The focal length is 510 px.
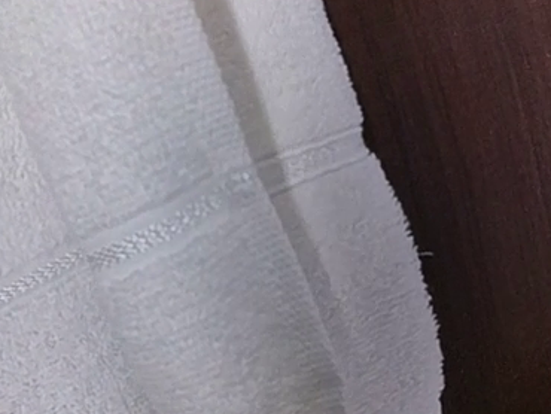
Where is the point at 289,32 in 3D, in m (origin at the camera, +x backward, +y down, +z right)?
(-0.127, -0.046, 0.003)

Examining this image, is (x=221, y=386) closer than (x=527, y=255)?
Yes

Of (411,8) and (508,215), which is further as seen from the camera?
(508,215)

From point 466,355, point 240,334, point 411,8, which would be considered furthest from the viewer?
point 466,355

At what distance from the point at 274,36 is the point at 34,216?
7.3 cm

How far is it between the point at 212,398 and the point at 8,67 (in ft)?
0.30

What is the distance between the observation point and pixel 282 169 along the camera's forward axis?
0.13 m

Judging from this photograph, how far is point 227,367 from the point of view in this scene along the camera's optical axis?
11.9 cm

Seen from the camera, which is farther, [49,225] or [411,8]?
[411,8]

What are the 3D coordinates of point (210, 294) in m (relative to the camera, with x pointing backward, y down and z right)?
(-0.118, 0.021, -0.015)

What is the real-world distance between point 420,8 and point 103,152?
10.7 centimetres

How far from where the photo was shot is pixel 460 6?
156 mm

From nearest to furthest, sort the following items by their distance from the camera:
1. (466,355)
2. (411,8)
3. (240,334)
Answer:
1. (240,334)
2. (411,8)
3. (466,355)

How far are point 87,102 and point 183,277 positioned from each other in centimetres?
4.6

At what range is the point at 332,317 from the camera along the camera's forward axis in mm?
135

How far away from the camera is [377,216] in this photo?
14.7cm

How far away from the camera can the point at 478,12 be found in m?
0.16

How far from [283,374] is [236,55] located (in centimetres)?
8.1

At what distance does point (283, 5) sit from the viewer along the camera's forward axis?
0.414 ft

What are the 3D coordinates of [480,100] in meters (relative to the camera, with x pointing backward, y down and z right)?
(-0.162, -0.038, 0.070)

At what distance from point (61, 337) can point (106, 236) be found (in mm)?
26

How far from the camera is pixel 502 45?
16.6 cm

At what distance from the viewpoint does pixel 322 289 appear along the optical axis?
0.13m
